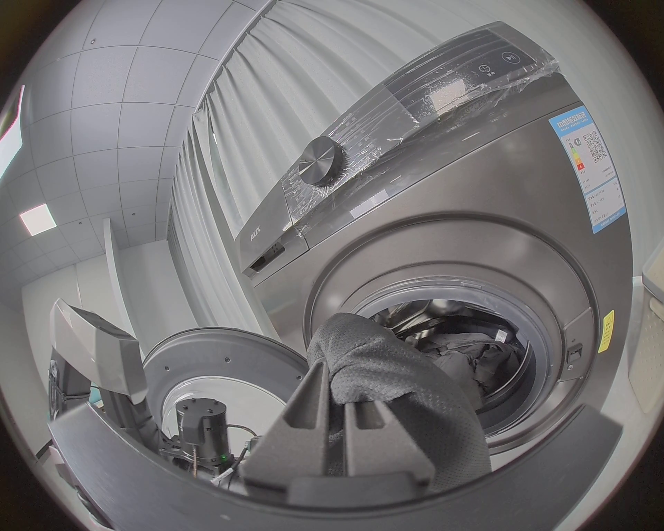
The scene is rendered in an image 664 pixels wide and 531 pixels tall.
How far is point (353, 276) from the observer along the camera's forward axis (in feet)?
0.779

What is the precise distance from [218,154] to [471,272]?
183.2 cm

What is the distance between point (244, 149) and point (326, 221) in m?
1.275

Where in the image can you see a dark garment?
[408, 388]

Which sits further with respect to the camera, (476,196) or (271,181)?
(271,181)

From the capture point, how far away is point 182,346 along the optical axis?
9.45 inches

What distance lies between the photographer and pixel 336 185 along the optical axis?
191 mm

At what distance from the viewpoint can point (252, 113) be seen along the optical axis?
37.01 inches

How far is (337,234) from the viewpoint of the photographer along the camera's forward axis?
0.714 feet

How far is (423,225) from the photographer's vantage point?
0.167 metres

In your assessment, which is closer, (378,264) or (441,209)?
(441,209)

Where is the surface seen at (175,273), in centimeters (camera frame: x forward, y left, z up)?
(314.8, 344.2, -19.9)

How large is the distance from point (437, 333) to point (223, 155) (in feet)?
5.750

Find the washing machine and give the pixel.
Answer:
(450,206)

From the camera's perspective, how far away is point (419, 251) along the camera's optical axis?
0.180 metres

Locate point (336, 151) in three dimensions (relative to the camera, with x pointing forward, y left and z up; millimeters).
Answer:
(173, -4, 121)

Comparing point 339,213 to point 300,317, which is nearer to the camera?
point 339,213

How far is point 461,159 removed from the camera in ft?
0.402

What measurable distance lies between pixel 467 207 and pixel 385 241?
9.2 centimetres
